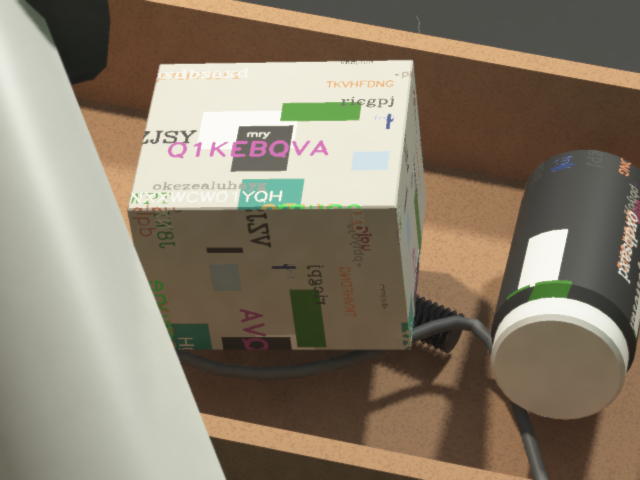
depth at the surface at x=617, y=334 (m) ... 1.16
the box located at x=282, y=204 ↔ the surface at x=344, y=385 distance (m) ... 0.12
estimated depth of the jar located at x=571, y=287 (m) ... 1.16
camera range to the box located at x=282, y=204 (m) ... 1.14
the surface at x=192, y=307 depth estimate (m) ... 1.18
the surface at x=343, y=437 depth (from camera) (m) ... 1.21
